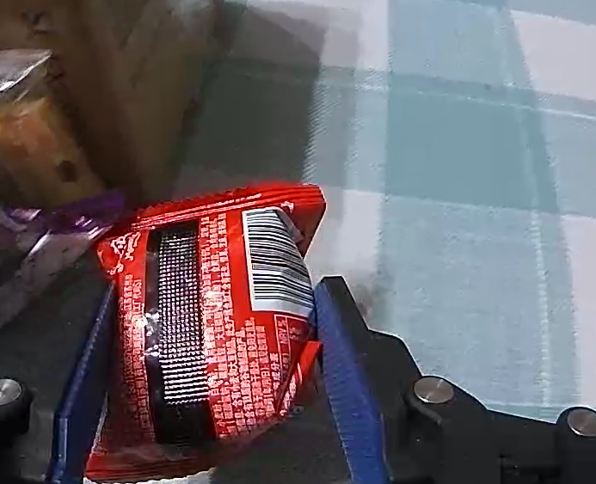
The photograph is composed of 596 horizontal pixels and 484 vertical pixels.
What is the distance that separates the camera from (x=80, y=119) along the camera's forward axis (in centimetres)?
16.3

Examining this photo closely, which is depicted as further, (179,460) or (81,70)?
(81,70)

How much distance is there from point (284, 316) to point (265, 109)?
0.528ft

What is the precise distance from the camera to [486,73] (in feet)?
0.88

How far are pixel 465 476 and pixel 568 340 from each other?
149mm

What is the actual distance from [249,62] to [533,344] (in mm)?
199

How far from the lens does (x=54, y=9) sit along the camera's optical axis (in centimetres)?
12.7

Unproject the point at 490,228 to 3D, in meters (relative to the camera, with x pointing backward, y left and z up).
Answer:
(-0.215, -0.082, 0.004)

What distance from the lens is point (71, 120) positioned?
16.3 centimetres

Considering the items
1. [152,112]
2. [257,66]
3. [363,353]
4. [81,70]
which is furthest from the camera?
[257,66]

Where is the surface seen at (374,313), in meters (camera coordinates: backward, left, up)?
(-0.194, -0.029, -0.027)

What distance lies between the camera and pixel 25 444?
0.07 meters

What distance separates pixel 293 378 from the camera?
0.354ft

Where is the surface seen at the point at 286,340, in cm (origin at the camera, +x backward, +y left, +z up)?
(-11.0, 0.2, -2.1)

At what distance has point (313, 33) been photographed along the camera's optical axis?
0.29 meters

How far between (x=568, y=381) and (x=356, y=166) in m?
0.13

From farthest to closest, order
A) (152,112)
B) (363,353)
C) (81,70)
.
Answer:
(152,112), (81,70), (363,353)

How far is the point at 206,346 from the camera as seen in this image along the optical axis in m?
0.11

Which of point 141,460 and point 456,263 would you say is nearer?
point 141,460

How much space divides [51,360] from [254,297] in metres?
0.05

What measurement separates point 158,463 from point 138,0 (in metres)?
0.14

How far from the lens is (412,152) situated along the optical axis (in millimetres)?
237

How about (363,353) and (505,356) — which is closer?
(363,353)
